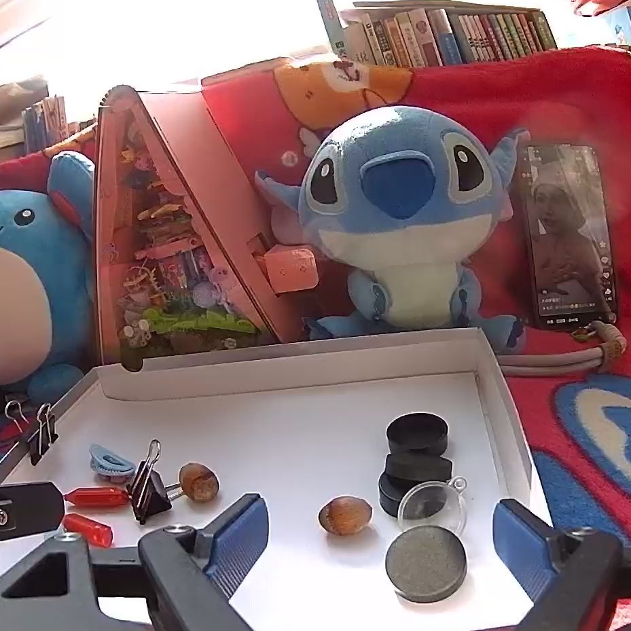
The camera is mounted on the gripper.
1. Planning a pinch grasp: is the grey disc narrower than the 2 cm finger gap?
no
2. Which sits further from the lens, the white shallow box or the phone?
The phone, it's more distant.
3. What distance is the nut at (344, 514) from the camera at, in cm?
Looks like 22.2 cm.
